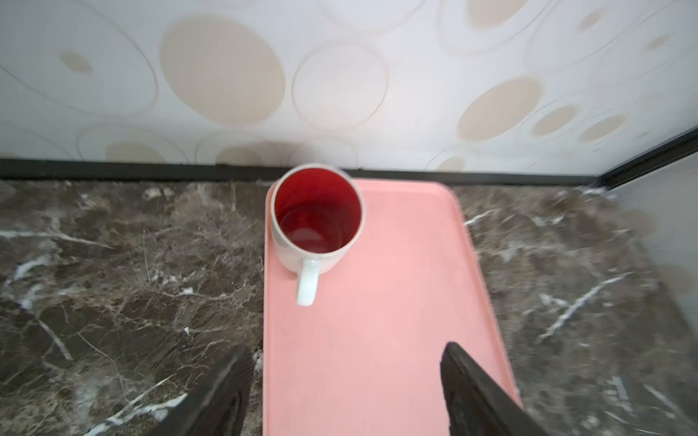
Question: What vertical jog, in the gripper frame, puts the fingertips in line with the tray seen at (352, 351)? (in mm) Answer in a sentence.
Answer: The up/down offset of the tray seen at (352, 351) from the tool axis, in the tool frame, is 142 millimeters down.

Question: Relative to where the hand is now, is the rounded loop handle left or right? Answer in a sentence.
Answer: To grasp the rounded loop handle, the jaws have to slide left.

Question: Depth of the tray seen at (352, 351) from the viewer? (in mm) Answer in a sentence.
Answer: The tray is at a depth of 253 millimeters.

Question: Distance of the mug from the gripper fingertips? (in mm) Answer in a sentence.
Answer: Measured at the fingertips, my distance to the mug is 205 millimeters.

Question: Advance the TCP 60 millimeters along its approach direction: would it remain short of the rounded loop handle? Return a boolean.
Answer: true

